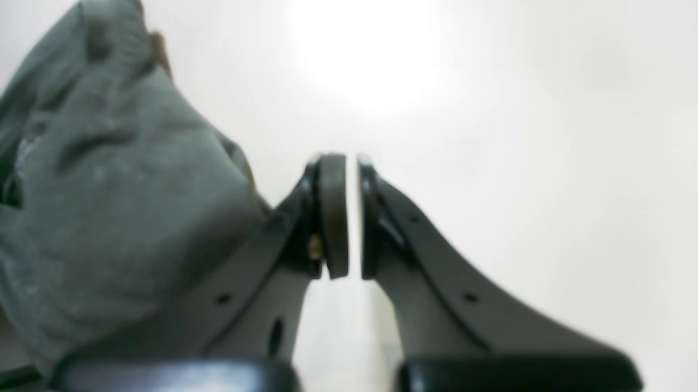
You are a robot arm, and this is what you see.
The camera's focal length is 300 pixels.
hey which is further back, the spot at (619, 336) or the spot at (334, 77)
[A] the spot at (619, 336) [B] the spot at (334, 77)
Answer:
B
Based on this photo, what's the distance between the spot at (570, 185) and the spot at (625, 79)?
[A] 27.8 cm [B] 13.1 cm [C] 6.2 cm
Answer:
C
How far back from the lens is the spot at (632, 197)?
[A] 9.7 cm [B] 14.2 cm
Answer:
B
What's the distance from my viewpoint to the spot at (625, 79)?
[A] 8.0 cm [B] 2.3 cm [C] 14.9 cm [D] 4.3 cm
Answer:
C
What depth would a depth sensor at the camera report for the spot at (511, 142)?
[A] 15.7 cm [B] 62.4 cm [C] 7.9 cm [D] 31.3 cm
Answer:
A
